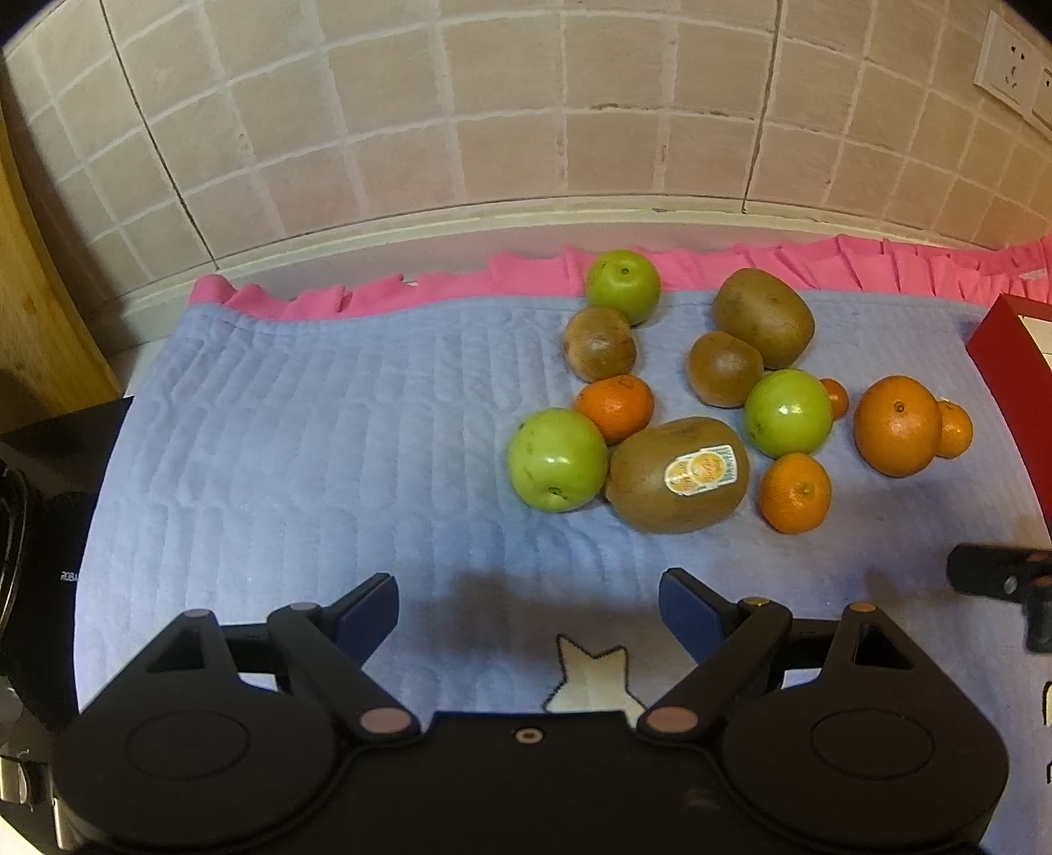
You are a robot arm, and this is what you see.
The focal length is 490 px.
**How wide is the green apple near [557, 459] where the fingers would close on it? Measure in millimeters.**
The green apple near [557, 459]: about 43 millimeters.

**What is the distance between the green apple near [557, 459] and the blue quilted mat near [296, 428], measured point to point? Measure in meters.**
About 0.125 meters, straight-line.

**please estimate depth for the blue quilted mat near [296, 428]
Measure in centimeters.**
About 21.8 centimeters.

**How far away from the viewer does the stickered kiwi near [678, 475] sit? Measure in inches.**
Roughly 7.7 inches.

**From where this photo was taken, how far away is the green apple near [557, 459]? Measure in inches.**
Depth: 7.9 inches.

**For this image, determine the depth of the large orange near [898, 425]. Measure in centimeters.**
It's about 20.3 centimeters away.

